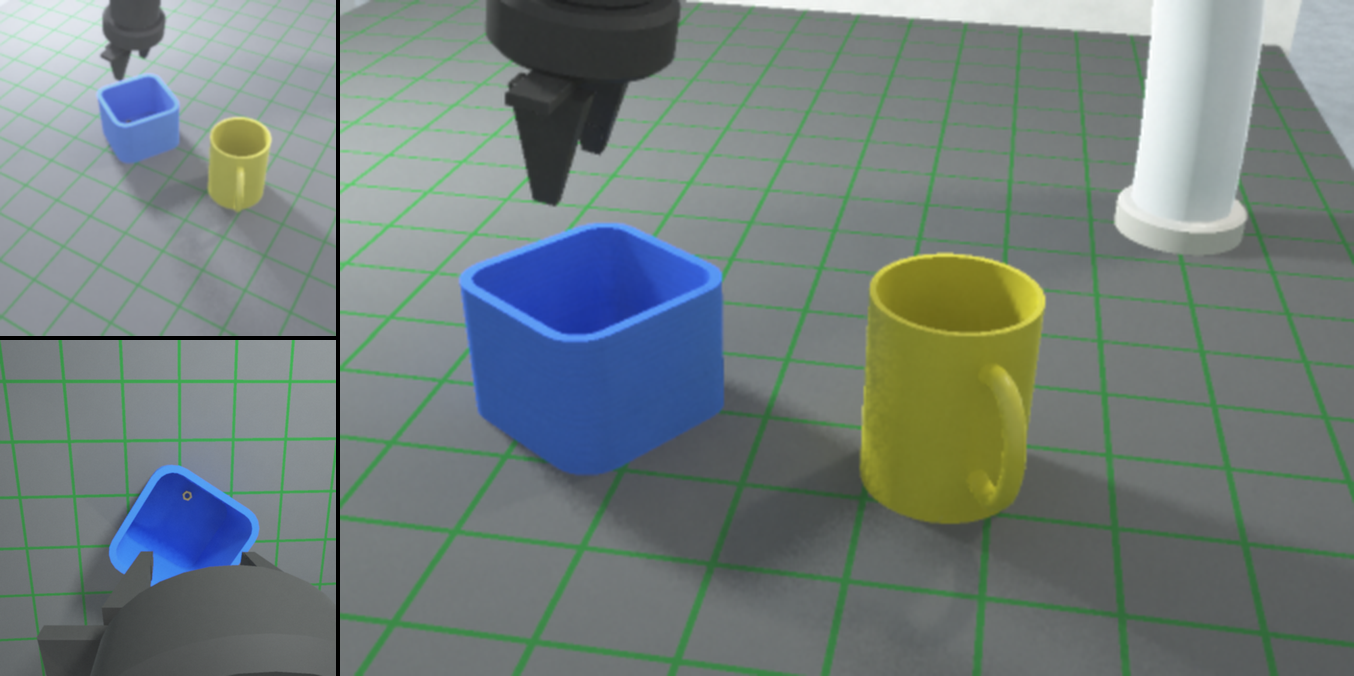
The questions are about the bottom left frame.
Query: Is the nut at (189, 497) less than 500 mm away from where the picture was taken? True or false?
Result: True
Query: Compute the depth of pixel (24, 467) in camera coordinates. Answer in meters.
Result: Depth: 0.251 m.
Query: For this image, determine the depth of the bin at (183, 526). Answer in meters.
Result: Depth: 0.268 m.
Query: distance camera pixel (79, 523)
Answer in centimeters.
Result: 26.5 cm from the camera.
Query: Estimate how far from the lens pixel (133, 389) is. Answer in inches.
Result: Somewhere near 9.5 in.
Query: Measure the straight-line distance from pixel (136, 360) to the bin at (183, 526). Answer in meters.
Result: That's roughly 0.183 m.
